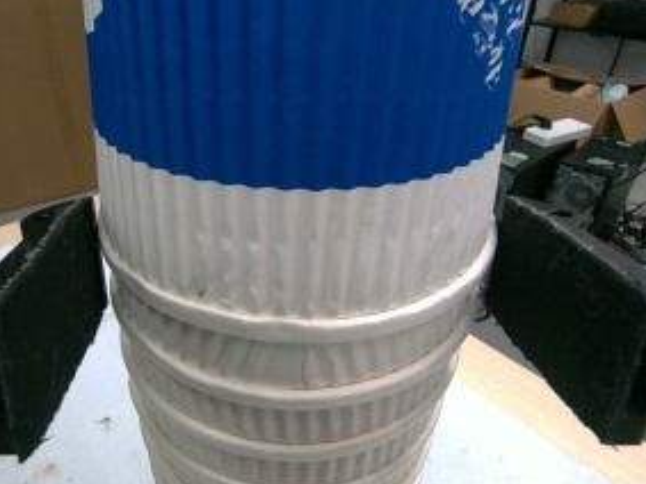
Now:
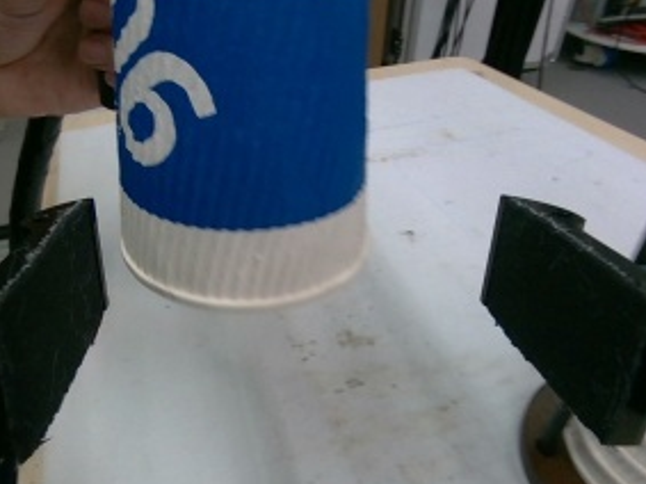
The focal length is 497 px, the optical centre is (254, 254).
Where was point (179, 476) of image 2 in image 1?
out of view
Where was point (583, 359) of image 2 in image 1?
on the gripper
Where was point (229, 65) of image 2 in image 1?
moved
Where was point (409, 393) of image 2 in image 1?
out of view
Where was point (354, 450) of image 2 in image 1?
out of view
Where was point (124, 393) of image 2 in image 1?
out of view
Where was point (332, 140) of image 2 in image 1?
moved
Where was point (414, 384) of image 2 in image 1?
out of view
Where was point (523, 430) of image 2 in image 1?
out of view
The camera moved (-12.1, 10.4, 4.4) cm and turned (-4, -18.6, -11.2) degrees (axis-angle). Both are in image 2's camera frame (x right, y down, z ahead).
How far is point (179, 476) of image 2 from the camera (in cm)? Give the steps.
Match in image 1: out of view, so can't triangulate
Depth ≈ 23.0 cm
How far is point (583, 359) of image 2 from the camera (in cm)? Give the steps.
Match in image 1: it moves with the camera, so can't triangulate
Depth ≈ 8.1 cm
